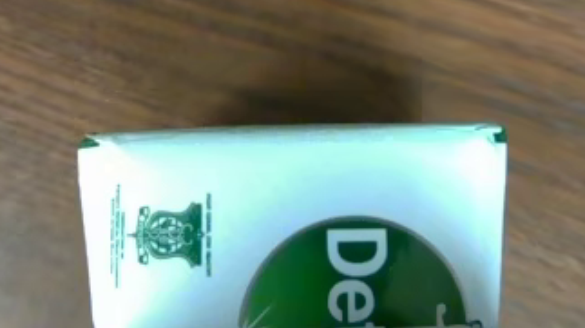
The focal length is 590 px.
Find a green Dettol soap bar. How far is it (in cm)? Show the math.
Position in the image: (296, 245)
Endpoints: (93, 302), (498, 302)
Size in the image = 498 - 93 = 405 px
Physical size ≈ 5.0 cm
Depth = focal length * physical size / size in the image = 590 * 5.0 / 405 = 7.3 cm
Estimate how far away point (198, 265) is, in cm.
7.1
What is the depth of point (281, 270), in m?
0.072
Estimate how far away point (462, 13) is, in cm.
10.7
